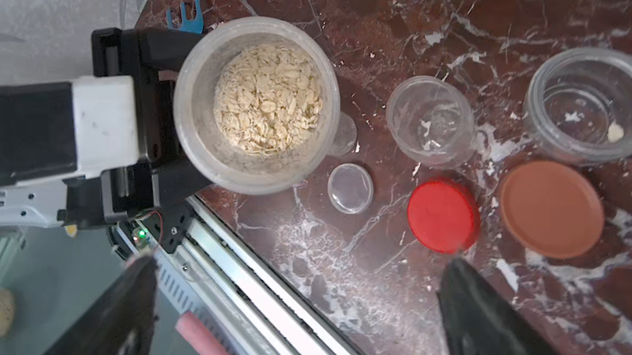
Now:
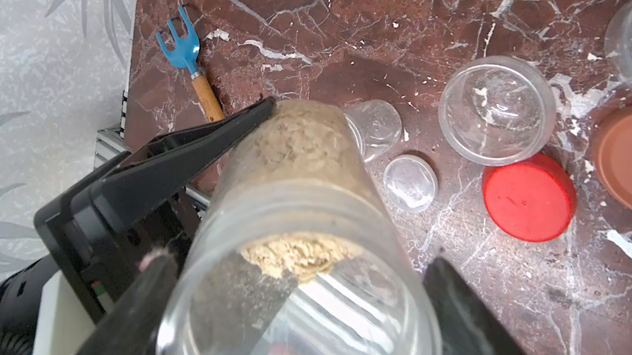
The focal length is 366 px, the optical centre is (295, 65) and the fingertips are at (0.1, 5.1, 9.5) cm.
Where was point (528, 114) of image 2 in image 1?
[452, 120]
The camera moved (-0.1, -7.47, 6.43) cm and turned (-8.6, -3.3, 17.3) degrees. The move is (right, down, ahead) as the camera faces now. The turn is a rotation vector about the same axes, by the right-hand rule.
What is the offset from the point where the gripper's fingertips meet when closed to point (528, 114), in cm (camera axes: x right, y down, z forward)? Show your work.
In image 1: (452, 120)
Lens distortion: small
With the camera's turn undone = (452, 120) rotated by (8.6, 3.3, -17.3) degrees = (478, 13)
Shift in y = 13 - 114 = -101 px
Pixels from centre = 13 - 65 = -52 px
Depth = (focal length · move down - pixels from centre · move ahead) / shift = (366 · (-7.47) - (-52) · 6.43) / (-101) = (-2734.02 - (-334.36)) / (-101) = -2399.66 / (-101) = 23.8 cm
Right of the camera ≈ 15.2 cm
Down from the camera ≈ 3.0 cm
From the fingertips = (right, down, depth) - fingertips = (15.2, 3.0, 23.8) - (0.1, 5.1, 9.5) = (15.1, -2.1, 14.3) cm
Between the fingers? no
